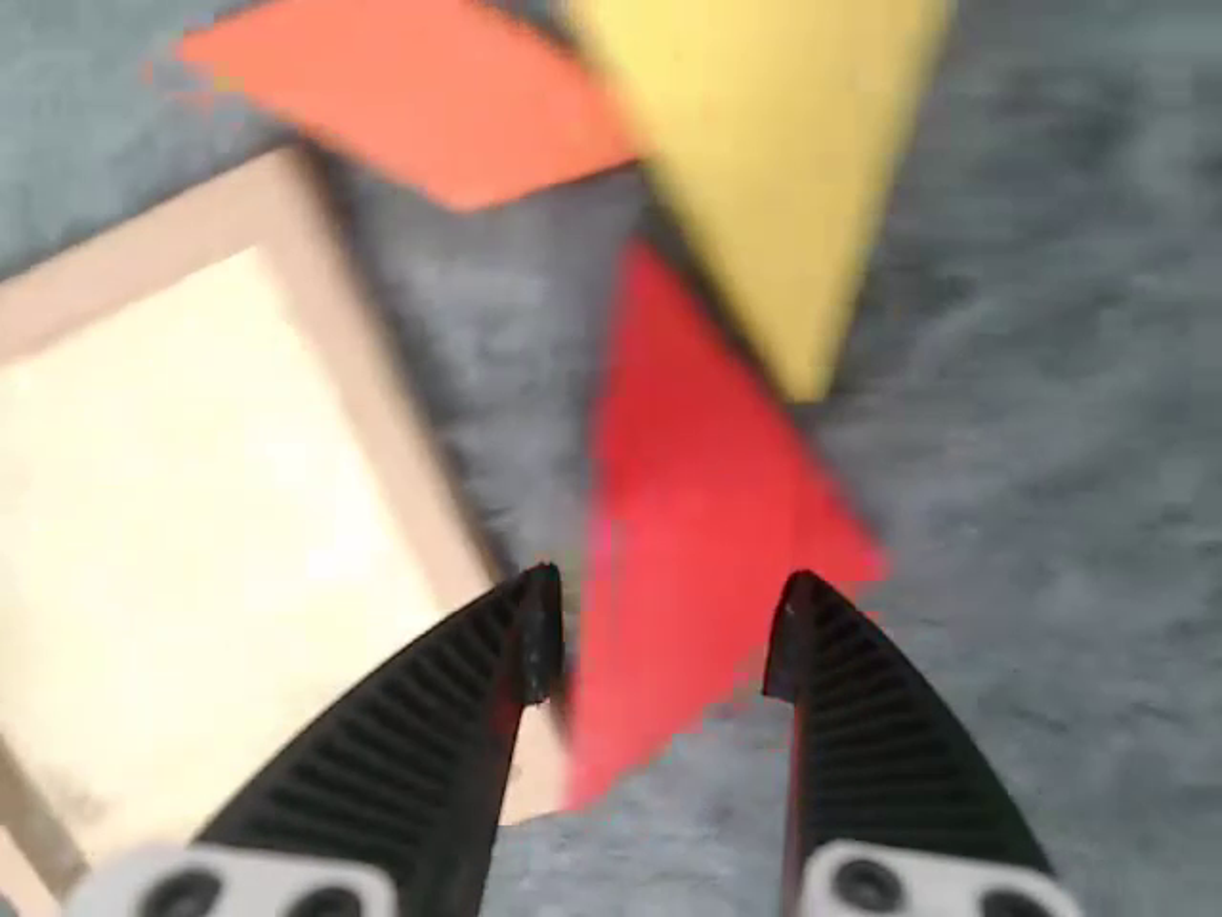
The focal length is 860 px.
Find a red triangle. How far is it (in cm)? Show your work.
Pixel: (715, 501)
Edges: (593, 524), (873, 547)
Apparent size = √((873 - 593)² + (547 - 524)²) = 281 px
Physical size ≈ 5.0 cm
Distance from the camera = focal length · physical size / apparent size = 860 · 5.0 / 281 = 15.3 cm
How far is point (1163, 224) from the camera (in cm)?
13.3
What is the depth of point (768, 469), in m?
0.15
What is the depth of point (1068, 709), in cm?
15.8
